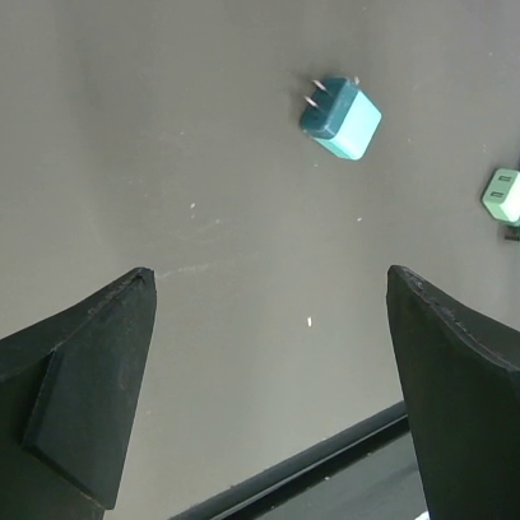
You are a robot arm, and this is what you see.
Swinging the camera right or left: which one points it more at the cube @ column 507, row 195? Right.
Consider two statements: the cube @ column 507, row 195 is to the right of the teal plug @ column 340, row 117, and the cube @ column 507, row 195 is to the left of the teal plug. Which statement fails, the first claim or the second claim? The second claim.
Does the right side of the frame lie nearer to the teal plug than the left side does? Yes.
